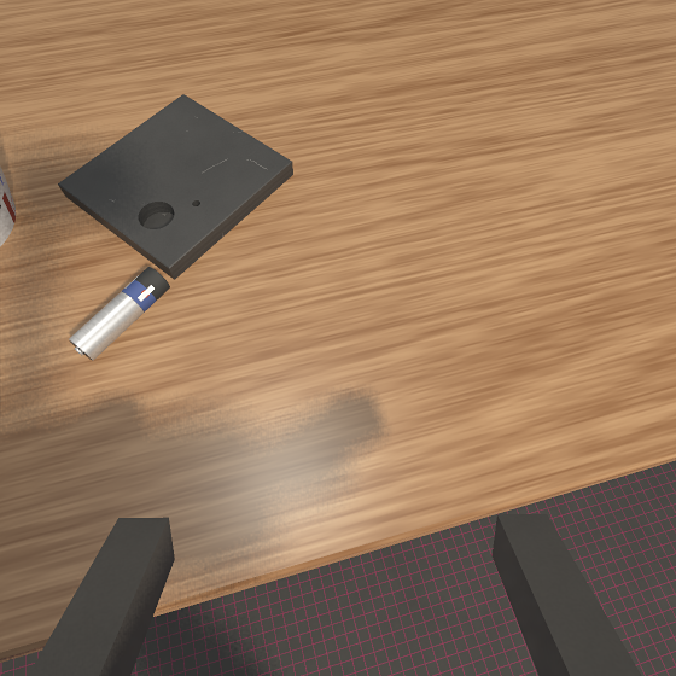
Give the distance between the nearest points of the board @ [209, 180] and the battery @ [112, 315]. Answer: Roughly 0.6 cm.
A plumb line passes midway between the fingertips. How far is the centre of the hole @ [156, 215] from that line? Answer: Roughly 18.6 cm.
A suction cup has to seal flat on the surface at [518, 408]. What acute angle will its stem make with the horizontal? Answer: Roughly 90°.
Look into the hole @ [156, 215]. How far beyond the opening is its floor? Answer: Roughly 0.8 cm.
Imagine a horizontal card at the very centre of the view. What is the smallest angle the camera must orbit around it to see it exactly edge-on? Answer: Roughly 63°.
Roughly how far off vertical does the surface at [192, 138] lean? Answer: Roughly 90°.
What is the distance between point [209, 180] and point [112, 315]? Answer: Roughly 9.2 cm.
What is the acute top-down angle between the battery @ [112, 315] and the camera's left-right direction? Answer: Roughly 53°.
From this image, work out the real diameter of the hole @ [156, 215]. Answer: Roughly 1.8 cm.
